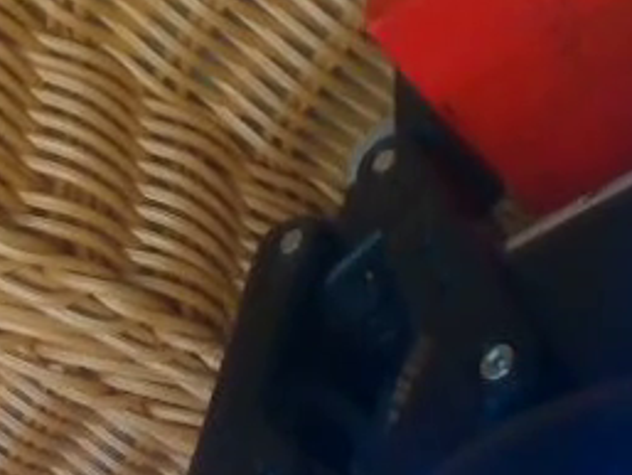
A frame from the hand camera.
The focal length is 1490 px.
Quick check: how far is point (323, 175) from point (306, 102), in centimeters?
~1.9cm
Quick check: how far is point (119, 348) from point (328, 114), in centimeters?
~7.0cm
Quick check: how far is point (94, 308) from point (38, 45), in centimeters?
~5.7cm
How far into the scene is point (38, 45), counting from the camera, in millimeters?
~309mm
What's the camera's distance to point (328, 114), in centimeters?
~32.6cm
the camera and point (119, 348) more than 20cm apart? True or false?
True
